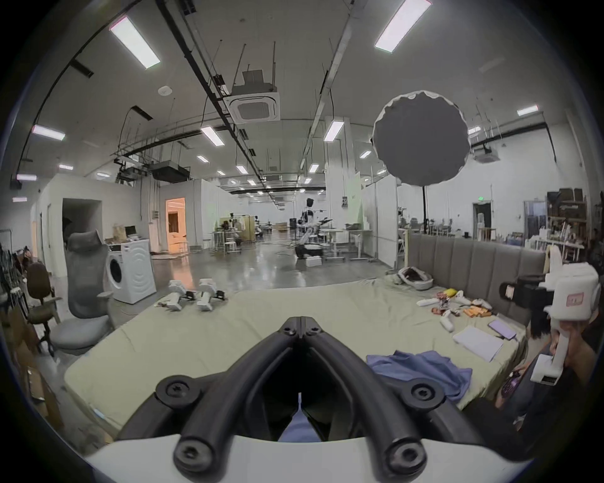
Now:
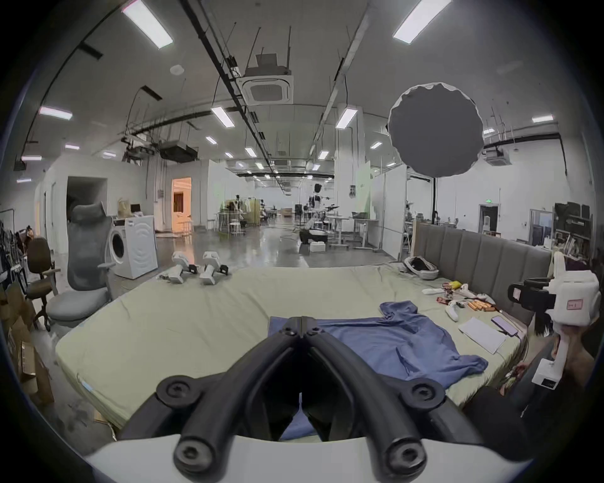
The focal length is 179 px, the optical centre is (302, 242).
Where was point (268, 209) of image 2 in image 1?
[263, 225]
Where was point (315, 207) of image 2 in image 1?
[308, 222]
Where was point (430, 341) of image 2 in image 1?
[425, 354]
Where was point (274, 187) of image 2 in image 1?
[268, 203]
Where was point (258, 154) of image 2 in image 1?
[249, 171]
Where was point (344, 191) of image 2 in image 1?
[337, 203]
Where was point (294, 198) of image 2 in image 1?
[288, 212]
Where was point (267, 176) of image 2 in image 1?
[260, 192]
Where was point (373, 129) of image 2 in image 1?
[362, 139]
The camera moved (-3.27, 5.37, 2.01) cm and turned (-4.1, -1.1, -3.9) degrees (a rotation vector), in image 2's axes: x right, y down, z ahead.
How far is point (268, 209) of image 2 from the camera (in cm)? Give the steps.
Match in image 1: (263, 225)
Lens distortion: small
Without the rotation = (263, 225) rotated by (4.1, 1.1, 3.9) degrees = (268, 210)
Parallax in y = 210 − 209 = 1 px, too small to triangulate
Estimated depth ≈ 716.3 cm
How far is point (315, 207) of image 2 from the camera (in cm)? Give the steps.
Match in image 1: (308, 222)
Lens distortion: small
Without the rotation = (308, 222) rotated by (4.1, 1.1, 3.9) degrees = (313, 209)
Parallax in x = 313 − 315 = -2 px, too small to triangulate
Estimated depth ≈ 434.8 cm
